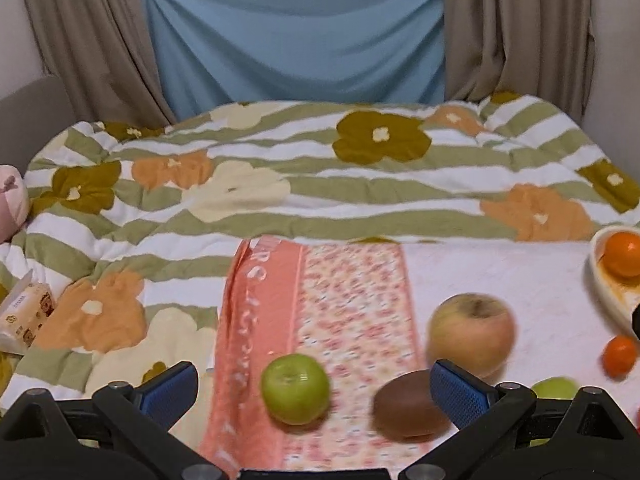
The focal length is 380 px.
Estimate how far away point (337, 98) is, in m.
1.422
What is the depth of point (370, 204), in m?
0.806
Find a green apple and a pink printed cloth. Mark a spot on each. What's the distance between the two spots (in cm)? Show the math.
Green apple: pixel (295, 388), depth ≈ 25.9 cm
Pink printed cloth: pixel (338, 305), depth ≈ 37.0 cm
Offset in the image plane ≈ 6.3 cm
Depth offset = 37.0 - 25.9 = 11.1 cm
Straight-line distance = √(offset in the image plane² + depth offset²) = √(6.3² + 11.1²) = 12.8 cm
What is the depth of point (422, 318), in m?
0.348
